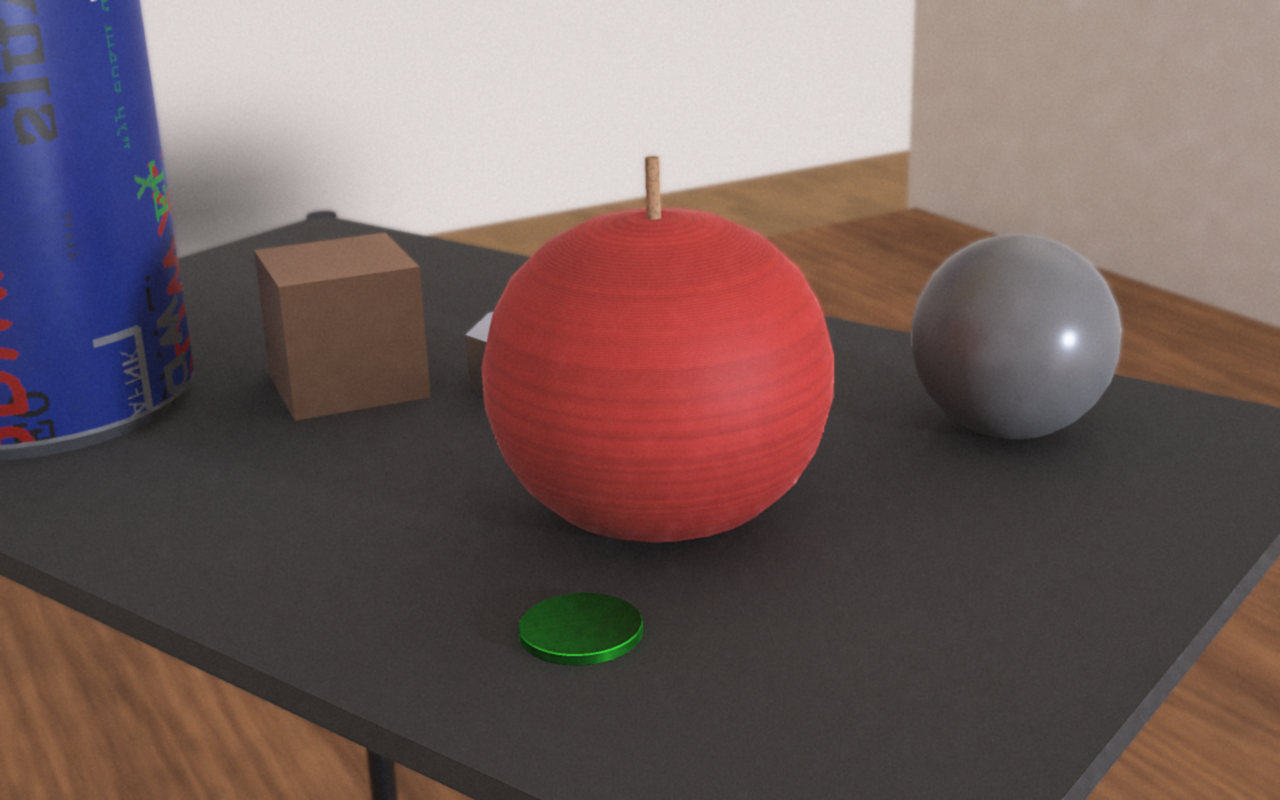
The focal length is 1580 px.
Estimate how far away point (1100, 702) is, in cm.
22.4
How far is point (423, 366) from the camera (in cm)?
33.8
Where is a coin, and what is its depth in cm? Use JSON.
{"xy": [580, 629], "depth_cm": 24.4}
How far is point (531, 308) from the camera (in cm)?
25.3
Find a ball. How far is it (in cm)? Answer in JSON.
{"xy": [1016, 336], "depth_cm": 28.8}
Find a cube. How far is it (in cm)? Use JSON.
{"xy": [343, 324], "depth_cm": 32.8}
